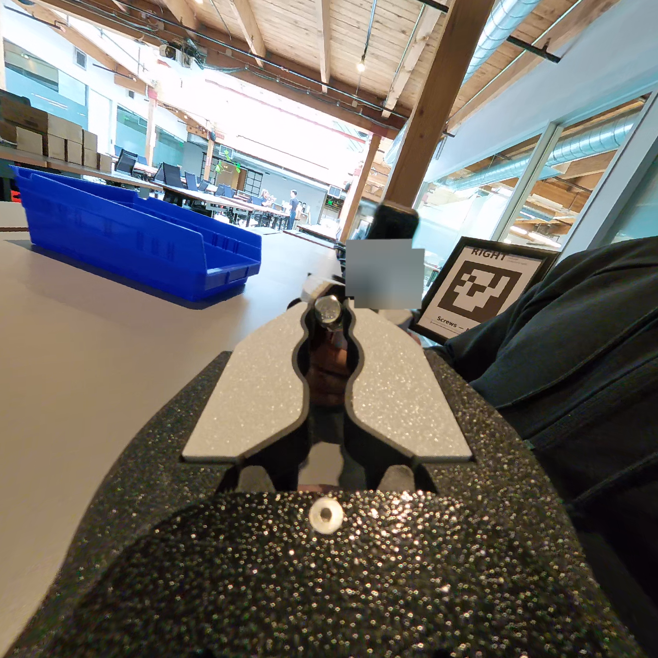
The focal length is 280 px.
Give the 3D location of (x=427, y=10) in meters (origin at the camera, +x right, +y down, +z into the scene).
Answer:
(1.011, -3.270, 2.834)

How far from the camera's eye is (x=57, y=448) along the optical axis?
6.37 inches

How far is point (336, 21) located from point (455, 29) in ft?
11.797

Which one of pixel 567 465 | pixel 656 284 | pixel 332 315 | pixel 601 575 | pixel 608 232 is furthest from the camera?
pixel 608 232

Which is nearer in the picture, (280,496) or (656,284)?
(280,496)

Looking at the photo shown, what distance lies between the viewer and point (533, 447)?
0.211m

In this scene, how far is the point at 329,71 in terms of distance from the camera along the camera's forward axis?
4.769m

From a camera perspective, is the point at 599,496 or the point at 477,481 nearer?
the point at 477,481

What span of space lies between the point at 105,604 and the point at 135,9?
23.696ft

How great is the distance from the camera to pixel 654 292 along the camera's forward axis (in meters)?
0.225

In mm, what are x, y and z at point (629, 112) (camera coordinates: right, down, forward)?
(2693, -1941, 2472)

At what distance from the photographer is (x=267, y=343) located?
0.099m

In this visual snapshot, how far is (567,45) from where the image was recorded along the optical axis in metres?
2.561

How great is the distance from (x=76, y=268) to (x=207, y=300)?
176 millimetres

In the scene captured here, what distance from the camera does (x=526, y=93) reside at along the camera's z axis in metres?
2.975

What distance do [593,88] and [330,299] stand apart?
3.319 meters

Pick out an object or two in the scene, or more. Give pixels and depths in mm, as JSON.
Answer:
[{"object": "blue bin", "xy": [142, 245], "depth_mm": 386}, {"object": "bolt", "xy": [327, 313], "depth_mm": 130}, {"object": "table", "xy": [107, 356], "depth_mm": 247}]

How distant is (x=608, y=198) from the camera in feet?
5.672
